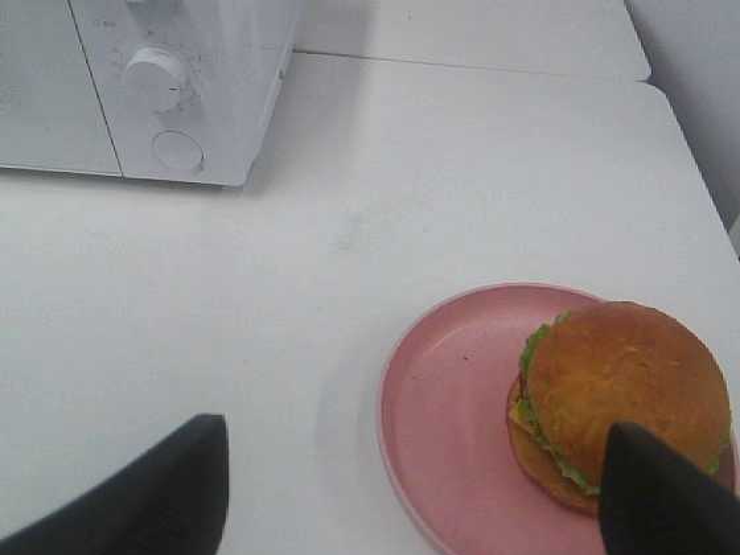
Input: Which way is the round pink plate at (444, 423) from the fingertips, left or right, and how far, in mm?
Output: Right 18 mm
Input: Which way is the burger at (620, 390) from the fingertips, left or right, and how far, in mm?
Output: Right 96 mm
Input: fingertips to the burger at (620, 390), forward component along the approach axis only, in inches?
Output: 6.7 in
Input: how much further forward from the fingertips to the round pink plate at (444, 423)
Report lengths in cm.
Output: 23.7 cm
